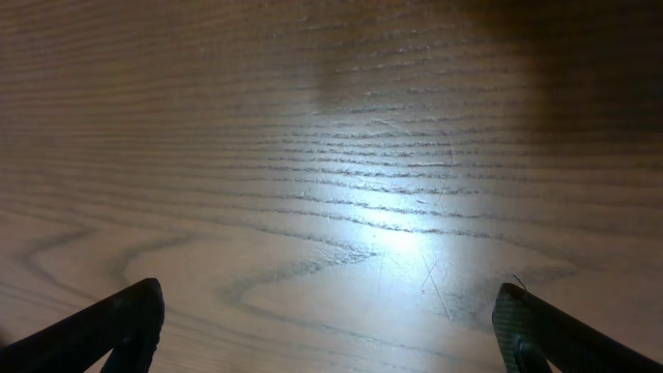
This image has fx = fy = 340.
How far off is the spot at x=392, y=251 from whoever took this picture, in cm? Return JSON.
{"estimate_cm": 16.6}
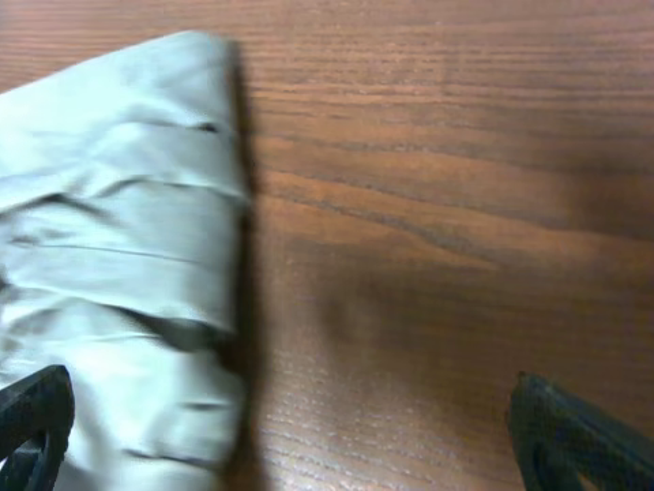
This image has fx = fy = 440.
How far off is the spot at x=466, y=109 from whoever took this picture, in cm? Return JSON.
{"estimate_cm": 21.0}
